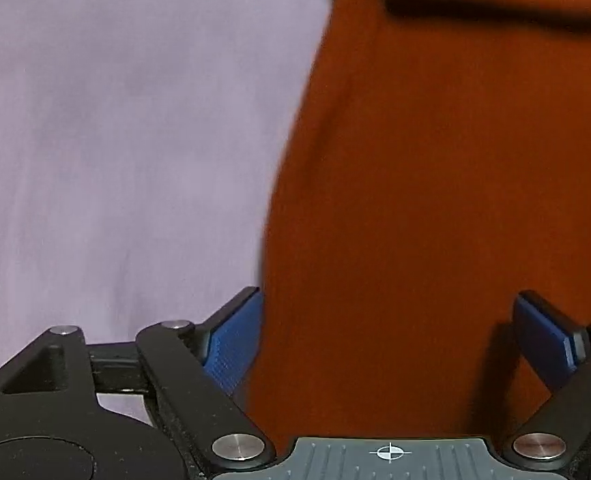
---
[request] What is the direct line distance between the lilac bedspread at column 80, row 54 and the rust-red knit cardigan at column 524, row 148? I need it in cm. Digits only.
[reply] 21.1
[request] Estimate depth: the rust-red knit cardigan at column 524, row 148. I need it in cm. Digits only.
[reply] 19.1
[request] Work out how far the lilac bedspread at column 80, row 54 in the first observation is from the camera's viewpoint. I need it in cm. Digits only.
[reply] 22.5
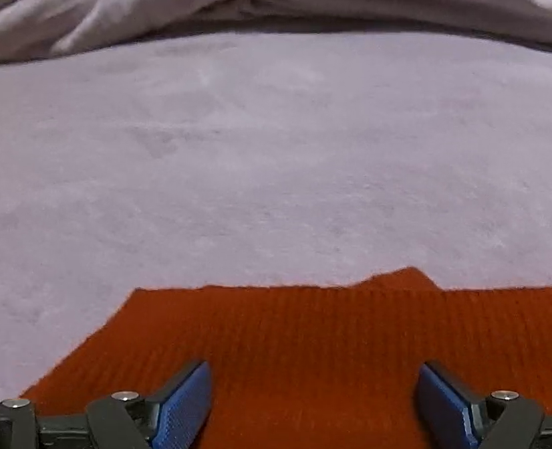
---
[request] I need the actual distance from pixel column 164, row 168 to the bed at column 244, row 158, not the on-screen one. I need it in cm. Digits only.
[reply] 4.9
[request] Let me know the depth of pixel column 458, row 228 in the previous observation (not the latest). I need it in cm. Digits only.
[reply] 17.5
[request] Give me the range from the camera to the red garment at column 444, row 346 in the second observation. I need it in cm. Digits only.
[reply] 14.9
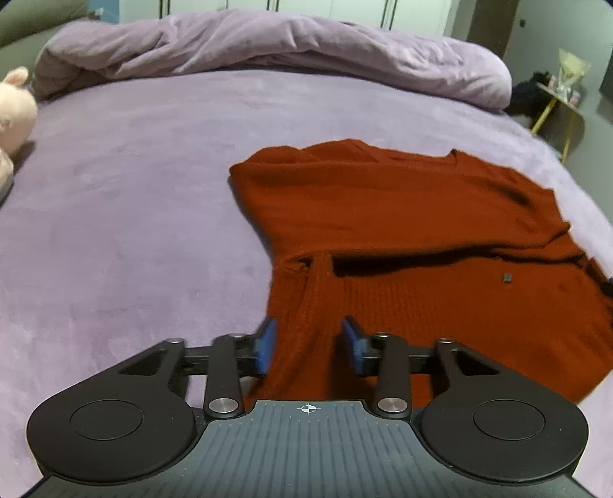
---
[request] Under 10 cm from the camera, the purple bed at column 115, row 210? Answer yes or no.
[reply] no
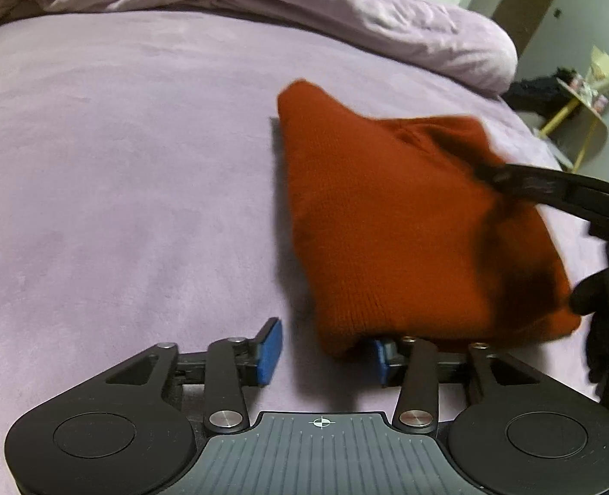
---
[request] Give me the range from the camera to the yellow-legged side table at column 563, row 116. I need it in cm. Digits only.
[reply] 137.1
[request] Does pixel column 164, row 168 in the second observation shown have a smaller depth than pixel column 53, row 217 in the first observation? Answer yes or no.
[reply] no
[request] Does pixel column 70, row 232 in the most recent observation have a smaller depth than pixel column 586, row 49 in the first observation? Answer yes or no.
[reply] yes
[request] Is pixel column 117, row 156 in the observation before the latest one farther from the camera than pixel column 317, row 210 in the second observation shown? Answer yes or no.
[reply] yes
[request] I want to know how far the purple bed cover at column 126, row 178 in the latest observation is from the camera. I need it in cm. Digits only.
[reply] 20.5
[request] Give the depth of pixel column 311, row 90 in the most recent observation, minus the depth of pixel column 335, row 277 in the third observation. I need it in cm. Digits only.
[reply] 4.6
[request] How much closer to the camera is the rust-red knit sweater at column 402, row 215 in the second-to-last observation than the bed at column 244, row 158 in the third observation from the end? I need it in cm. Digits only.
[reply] 5.6
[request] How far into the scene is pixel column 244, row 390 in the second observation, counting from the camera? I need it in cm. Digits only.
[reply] 14.9
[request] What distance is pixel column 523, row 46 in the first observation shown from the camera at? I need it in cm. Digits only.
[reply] 22.0
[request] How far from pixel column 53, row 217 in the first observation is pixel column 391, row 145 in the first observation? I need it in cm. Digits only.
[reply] 13.4
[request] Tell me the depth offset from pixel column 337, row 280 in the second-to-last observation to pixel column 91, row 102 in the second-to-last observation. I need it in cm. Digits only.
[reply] 26.5
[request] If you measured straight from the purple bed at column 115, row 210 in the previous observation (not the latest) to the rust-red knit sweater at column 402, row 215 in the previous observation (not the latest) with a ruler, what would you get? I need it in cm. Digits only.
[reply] 27.3
